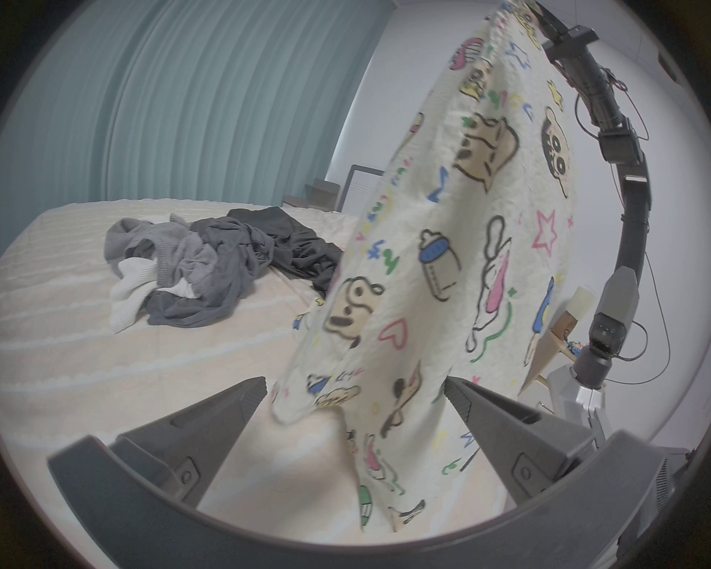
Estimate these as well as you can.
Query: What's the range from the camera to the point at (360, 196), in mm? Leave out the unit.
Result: 1442
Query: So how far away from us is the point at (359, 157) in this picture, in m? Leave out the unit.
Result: 1.429
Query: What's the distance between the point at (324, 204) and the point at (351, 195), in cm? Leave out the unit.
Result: 27.0
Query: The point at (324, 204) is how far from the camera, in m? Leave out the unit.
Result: 1.620
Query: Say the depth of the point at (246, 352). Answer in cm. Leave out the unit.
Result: 22.4
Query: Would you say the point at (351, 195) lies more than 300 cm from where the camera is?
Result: nope
